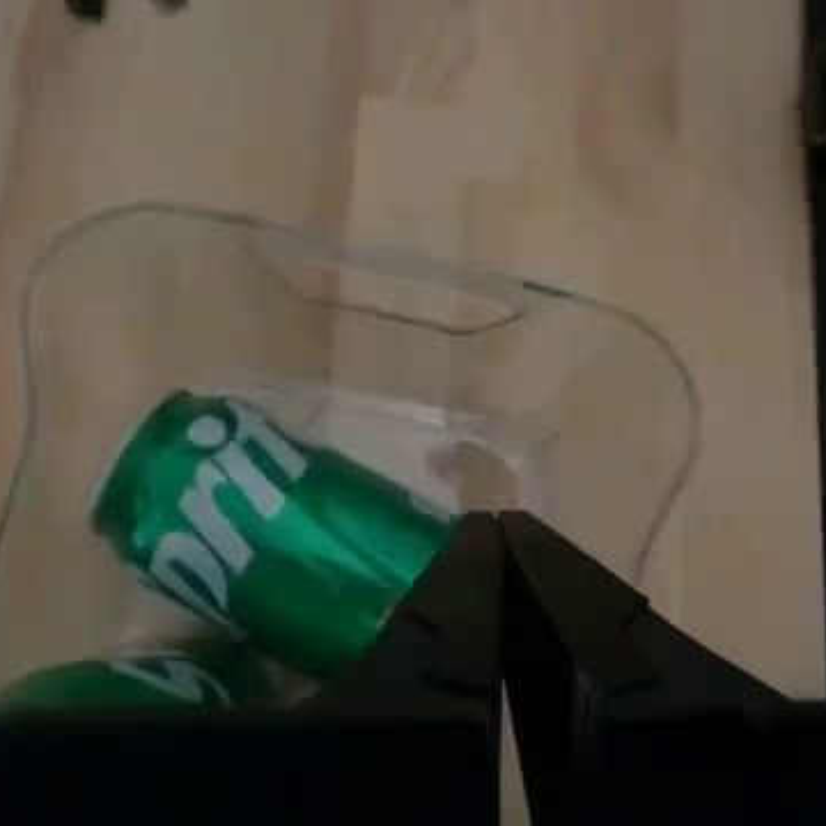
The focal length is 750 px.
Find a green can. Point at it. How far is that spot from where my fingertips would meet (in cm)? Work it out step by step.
Where the fingertips would meet: at (486, 550), depth ≈ 11.0 cm
Green can: at (278, 538), depth ≈ 20.5 cm
Forward = object depth - fingertip depth = 20.5 - 11.0 = 9.5 cm
Right of the fingertips ≈ -4.9 cm
Down from the fingertips ≈ 1.3 cm
Distance = √(forward² + right² + down²) = √(9.5² + (-4.9)² + 1.3²) = 10.8 cm
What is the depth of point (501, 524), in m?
0.100
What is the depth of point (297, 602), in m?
0.204
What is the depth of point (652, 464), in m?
0.292
